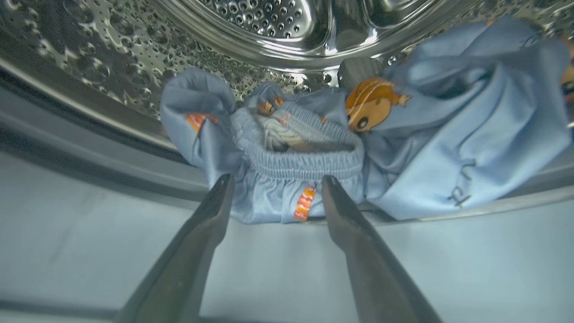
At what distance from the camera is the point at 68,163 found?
10.6 cm

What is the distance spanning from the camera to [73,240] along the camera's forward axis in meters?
0.099

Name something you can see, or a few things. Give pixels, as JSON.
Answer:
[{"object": "light blue clothes", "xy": [403, 148]}, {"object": "steel drum", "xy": [134, 49]}]

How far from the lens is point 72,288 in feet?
0.310

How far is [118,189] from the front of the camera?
12.0 cm

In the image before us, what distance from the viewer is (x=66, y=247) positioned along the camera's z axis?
0.097 m

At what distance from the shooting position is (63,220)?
0.323ft

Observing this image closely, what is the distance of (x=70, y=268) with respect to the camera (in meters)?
0.096

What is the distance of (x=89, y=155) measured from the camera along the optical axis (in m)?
0.112
